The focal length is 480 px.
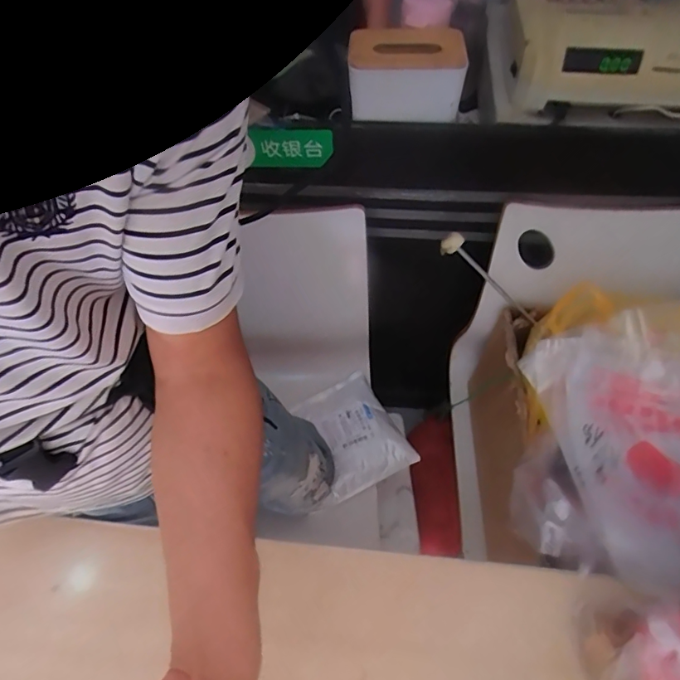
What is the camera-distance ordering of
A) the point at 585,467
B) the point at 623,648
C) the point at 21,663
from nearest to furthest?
the point at 623,648 < the point at 21,663 < the point at 585,467

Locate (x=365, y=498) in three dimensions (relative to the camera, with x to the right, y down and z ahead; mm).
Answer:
(47, 294, 886)

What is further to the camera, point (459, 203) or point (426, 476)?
point (426, 476)

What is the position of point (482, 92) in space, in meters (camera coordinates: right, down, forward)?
(0.233, -0.405, 0.784)

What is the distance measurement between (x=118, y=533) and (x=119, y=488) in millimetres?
109

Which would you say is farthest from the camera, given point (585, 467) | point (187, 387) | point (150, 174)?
point (585, 467)

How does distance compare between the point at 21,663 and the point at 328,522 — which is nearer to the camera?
the point at 21,663

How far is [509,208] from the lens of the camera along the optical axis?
0.77 m

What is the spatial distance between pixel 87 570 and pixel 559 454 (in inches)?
23.04

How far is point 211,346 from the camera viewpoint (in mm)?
366

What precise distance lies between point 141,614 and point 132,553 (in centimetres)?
6.5

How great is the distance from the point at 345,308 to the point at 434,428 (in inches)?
22.11

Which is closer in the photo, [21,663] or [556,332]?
[21,663]

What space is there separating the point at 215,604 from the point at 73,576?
31.6 cm

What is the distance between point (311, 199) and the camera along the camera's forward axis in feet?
2.63

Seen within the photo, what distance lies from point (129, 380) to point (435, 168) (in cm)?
56.2

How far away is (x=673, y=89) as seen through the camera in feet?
1.89

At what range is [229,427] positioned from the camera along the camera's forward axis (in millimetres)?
354

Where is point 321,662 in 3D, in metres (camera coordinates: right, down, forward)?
(-0.019, 0.324, 0.481)

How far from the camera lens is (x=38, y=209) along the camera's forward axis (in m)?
0.24

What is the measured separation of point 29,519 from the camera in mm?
546

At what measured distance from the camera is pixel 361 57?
641 mm

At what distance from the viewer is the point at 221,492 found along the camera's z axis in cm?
33.9
